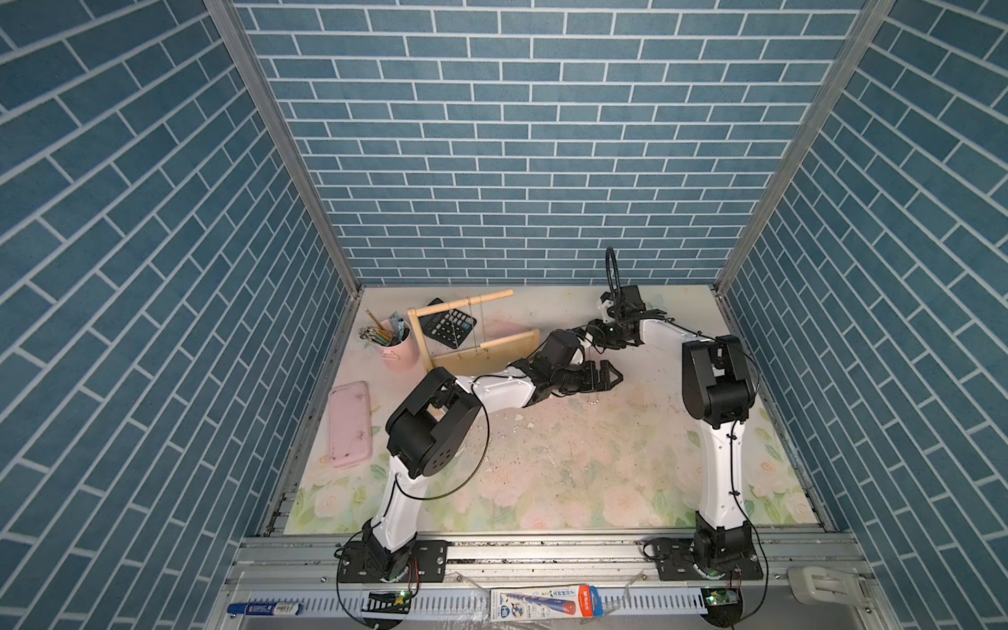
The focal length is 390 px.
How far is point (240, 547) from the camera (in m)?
0.77
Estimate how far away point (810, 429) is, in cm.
89.5
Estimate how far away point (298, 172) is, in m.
0.94
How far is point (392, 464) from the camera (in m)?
0.57
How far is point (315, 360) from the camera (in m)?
1.06
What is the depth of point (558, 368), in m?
0.76
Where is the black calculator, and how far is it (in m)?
(450, 328), 1.096 m
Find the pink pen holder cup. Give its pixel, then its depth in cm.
(403, 356), 98.1 cm
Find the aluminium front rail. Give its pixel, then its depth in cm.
(309, 583), 74.1 cm
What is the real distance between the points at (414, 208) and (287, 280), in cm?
36.1
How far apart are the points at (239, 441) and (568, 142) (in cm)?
95.3
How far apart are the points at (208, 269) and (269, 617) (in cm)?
63.1
